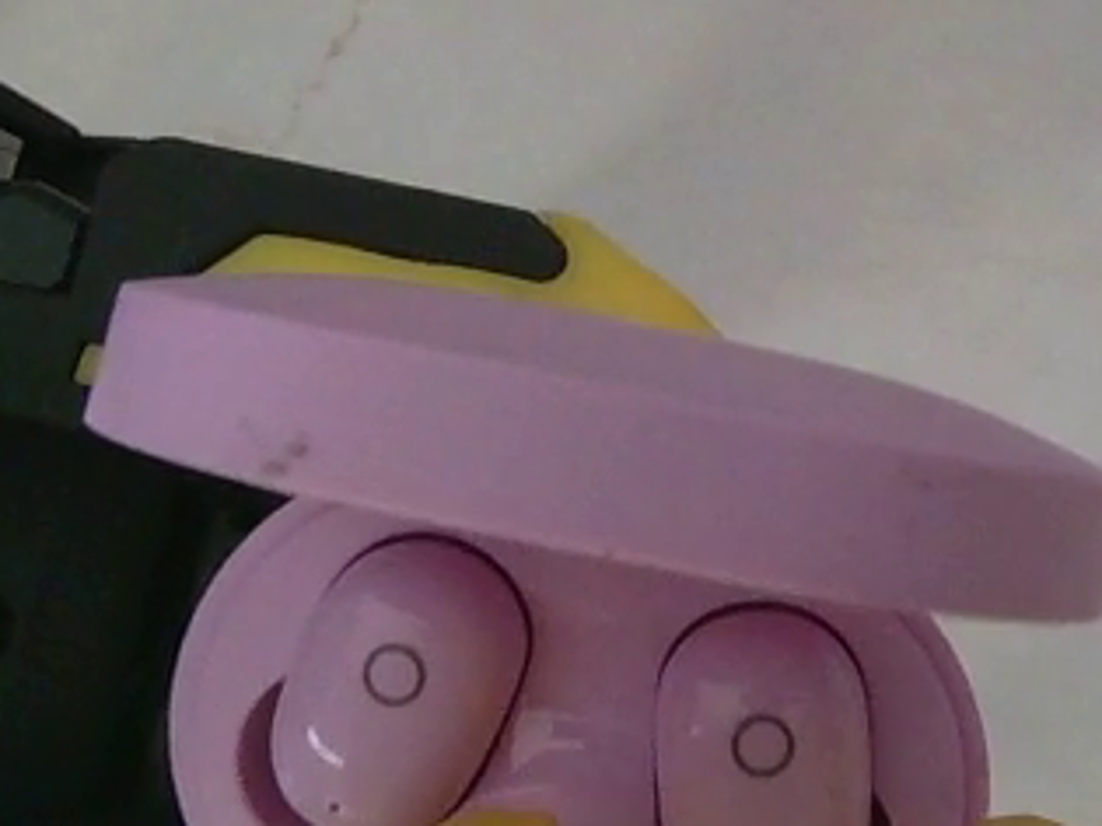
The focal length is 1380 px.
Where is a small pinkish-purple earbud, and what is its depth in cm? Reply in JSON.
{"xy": [397, 691], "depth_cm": 9.2}
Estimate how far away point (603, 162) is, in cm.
44.6
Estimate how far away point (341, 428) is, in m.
0.069
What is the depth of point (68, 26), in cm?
57.1
